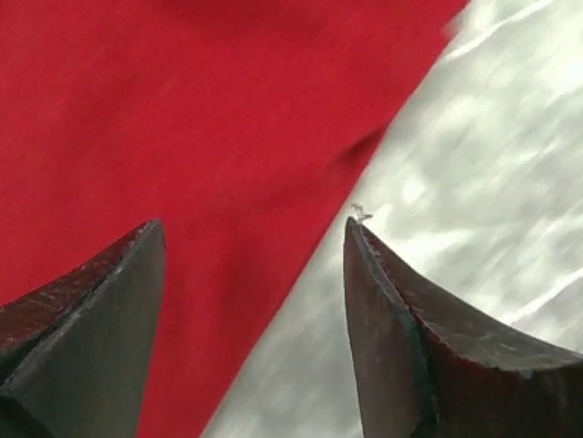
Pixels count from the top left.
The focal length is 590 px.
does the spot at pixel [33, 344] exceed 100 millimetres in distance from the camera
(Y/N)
N
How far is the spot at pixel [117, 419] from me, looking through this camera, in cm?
roughly 11 centimetres
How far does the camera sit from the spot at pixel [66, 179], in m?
roughly 0.19 metres
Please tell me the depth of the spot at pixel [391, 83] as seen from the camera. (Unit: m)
roughly 0.20 metres
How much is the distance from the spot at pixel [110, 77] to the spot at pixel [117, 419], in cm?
roughly 12 centimetres
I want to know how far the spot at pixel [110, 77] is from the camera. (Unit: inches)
roughly 8 inches
